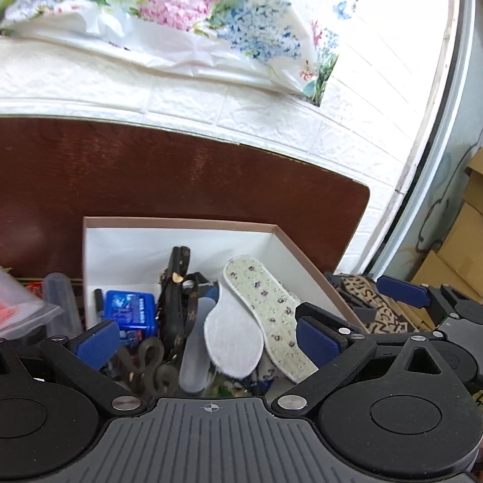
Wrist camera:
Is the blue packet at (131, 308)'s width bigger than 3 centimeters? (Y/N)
Y.

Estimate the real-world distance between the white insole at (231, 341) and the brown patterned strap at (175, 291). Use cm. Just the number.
8.3

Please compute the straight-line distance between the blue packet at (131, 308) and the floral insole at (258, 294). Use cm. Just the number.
17.0

